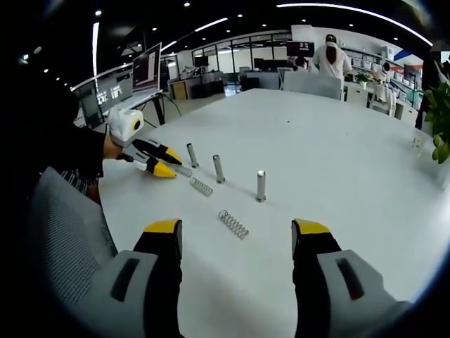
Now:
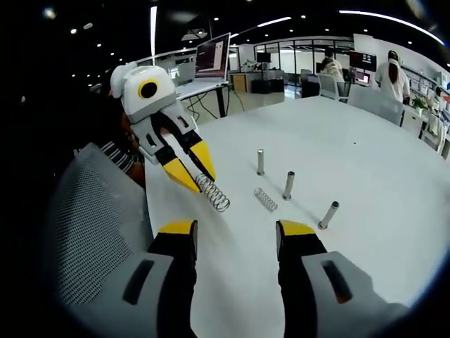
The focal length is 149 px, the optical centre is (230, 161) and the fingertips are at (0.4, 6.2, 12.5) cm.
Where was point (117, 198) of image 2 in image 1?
[80, 216]
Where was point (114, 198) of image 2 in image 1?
[78, 216]
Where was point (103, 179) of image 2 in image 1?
[67, 199]
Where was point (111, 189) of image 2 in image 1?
[75, 208]
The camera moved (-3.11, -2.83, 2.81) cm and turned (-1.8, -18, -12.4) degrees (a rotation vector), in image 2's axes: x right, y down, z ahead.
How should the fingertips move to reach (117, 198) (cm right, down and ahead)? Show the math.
Match in image 1: (80, 216)
Lens distortion: too large to triangulate
Estimated depth ≈ 20.9 cm
Right of the camera ≈ -20.9 cm
Down from the camera ≈ 6.9 cm
From the fingertips = (right, down, depth) − fingertips = (-20.9, 6.9, 20.9) − (0.4, 6.2, 12.5) = (-21.3, 0.7, 8.4) cm
Is that point where the fingertips would close? no
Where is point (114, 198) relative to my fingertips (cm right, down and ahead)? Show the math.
Match in image 1: (78, 216)
Lens distortion: too large to triangulate
Estimated depth ≈ 20.5 cm
Right of the camera ≈ -21.1 cm
Down from the camera ≈ 6.7 cm
From the fingertips = (right, down, depth) − fingertips = (-21.1, 6.7, 20.5) − (0.4, 6.2, 12.5) = (-21.5, 0.5, 8.0) cm
Is that point where the fingertips would close? no
